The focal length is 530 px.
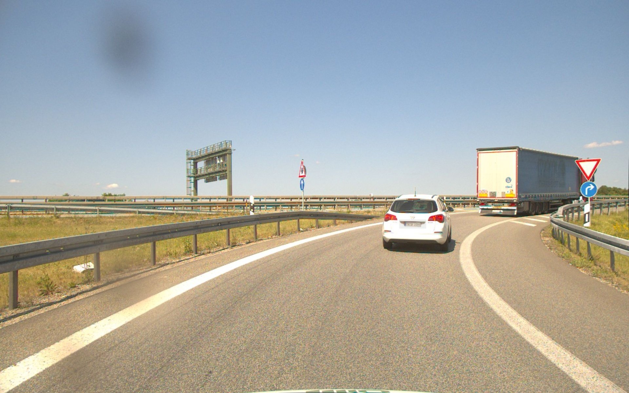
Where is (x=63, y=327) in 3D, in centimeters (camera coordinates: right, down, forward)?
(-266, 132, 549)

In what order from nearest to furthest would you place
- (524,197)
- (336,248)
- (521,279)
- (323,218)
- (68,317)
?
(68,317), (521,279), (336,248), (323,218), (524,197)

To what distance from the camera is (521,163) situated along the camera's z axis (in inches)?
1258

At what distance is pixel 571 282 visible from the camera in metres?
9.53

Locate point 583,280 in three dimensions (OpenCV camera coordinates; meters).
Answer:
(4.85, 1.54, 9.73)

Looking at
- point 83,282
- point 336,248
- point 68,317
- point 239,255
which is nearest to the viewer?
point 68,317

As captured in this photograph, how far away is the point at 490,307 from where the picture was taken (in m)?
7.23

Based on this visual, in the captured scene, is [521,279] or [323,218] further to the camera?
[323,218]

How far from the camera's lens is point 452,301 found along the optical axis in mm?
7595

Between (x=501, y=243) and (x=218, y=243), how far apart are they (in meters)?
8.48

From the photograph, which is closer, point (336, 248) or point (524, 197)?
point (336, 248)

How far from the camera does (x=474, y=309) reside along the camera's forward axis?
704cm

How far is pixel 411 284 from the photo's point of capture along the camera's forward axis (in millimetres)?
8877

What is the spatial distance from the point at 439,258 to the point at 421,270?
2.01m

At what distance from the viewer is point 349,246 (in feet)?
47.5

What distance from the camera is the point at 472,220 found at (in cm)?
2647

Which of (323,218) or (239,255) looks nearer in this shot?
(239,255)

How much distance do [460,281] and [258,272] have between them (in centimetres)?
354

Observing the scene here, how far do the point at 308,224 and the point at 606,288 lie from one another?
47.3 ft

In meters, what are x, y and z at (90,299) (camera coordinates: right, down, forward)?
(-2.94, 1.30, 6.77)

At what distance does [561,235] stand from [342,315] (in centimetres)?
1320

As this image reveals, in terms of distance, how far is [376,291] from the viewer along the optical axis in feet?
26.5

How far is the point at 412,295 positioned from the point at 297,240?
7693mm
